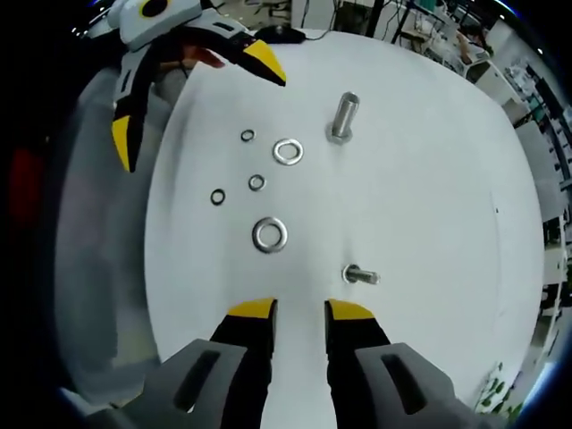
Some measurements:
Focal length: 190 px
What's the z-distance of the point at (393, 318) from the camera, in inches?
around 6.8 in
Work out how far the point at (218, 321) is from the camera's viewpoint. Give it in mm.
around 170 mm
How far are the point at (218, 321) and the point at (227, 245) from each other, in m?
around 0.084 m
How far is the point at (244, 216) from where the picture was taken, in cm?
around 19.3 cm
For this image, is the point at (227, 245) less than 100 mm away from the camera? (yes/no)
no
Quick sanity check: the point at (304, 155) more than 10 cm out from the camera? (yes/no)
yes
